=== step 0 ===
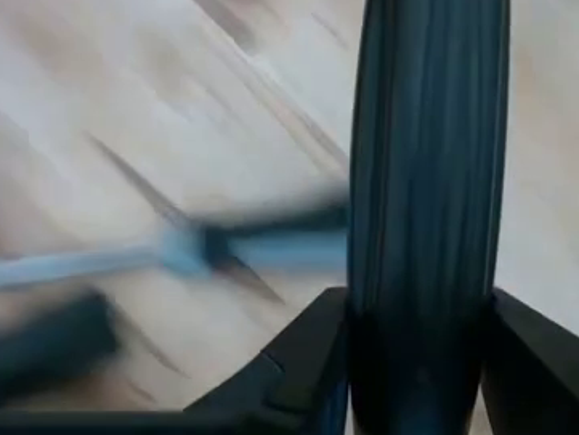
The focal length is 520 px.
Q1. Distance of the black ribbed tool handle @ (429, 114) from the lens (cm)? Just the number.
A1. 7.8

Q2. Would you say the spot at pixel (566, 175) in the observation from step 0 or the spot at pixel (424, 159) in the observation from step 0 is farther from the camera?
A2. spot at pixel (566, 175) in the observation from step 0

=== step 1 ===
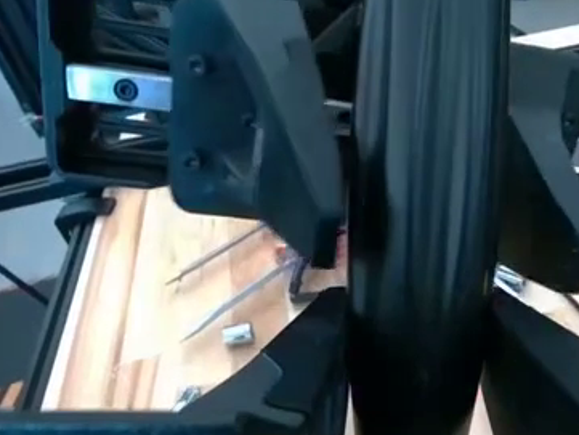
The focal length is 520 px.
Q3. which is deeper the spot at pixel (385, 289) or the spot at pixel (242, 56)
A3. spot at pixel (242, 56)

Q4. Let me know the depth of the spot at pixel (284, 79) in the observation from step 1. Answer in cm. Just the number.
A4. 10.3

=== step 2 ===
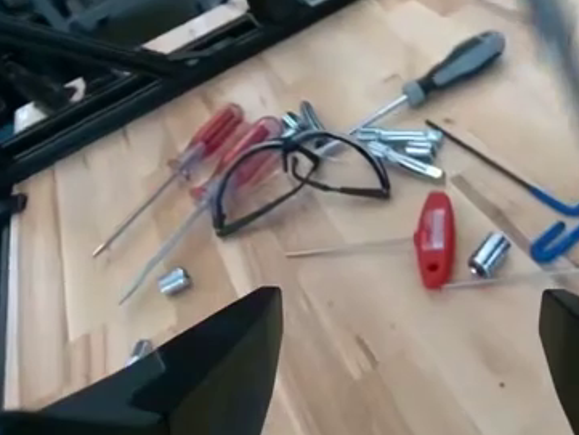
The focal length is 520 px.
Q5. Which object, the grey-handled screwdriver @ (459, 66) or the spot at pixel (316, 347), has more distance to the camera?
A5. grey-handled screwdriver @ (459, 66)

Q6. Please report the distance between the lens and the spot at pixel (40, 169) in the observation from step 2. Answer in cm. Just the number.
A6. 62.0

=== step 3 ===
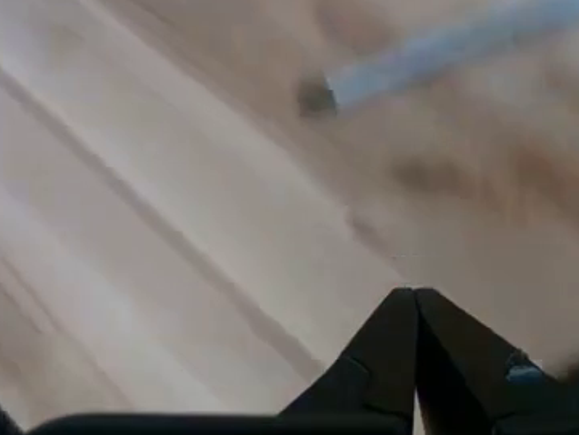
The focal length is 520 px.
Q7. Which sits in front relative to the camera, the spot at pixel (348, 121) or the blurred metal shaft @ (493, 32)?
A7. blurred metal shaft @ (493, 32)

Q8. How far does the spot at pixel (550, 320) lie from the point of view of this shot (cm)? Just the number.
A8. 13.9

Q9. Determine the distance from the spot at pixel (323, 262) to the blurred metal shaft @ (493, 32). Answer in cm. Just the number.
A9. 8.7

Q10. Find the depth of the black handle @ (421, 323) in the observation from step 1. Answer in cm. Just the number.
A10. 8.4

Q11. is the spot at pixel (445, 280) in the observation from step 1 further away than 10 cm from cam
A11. Nope.

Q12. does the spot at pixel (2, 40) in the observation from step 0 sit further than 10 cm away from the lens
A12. Yep.

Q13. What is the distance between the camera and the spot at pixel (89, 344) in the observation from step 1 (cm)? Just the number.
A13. 43.8

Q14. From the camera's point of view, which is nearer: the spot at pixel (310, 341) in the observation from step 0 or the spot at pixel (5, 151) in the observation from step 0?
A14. spot at pixel (310, 341) in the observation from step 0

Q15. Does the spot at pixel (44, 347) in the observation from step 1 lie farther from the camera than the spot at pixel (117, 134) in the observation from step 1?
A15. Yep.

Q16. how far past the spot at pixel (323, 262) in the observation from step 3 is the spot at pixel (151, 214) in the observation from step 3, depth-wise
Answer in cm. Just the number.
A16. 3.0

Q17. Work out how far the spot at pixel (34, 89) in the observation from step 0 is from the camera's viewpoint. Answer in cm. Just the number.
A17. 23.0

